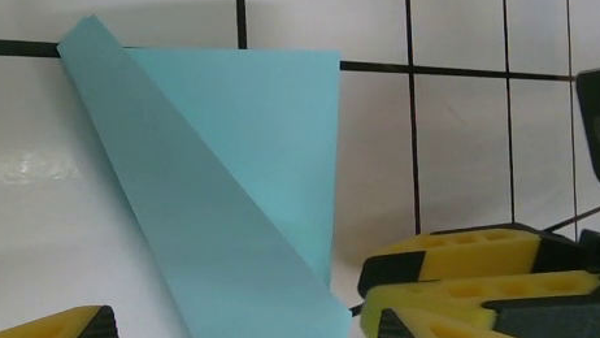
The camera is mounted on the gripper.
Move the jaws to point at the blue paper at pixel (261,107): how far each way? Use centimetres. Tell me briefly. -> Approximately 0.5 cm to the right and 0.6 cm up.
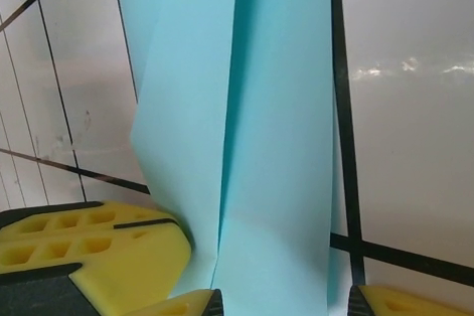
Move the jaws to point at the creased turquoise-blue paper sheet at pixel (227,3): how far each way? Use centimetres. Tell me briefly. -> Approximately 1.5 cm to the left and 6.3 cm up.
